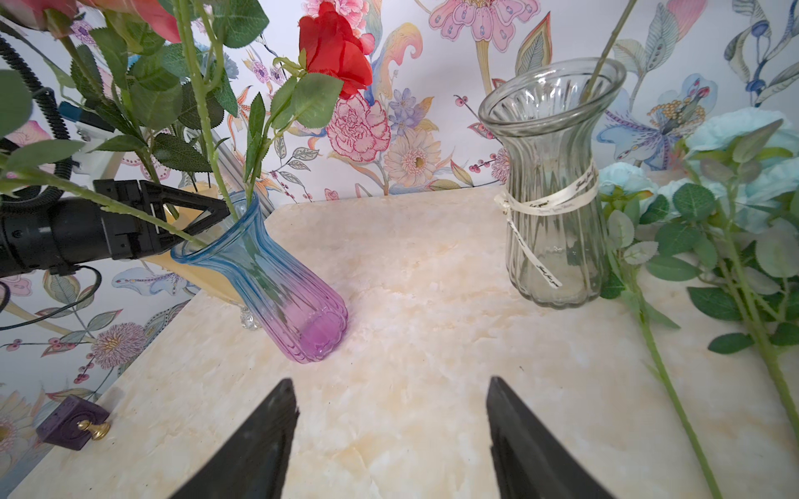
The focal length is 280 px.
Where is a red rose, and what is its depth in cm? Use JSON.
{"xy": [333, 47], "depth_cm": 23.6}
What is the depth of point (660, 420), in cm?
22.2
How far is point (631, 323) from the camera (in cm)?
27.6
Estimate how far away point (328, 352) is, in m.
0.40
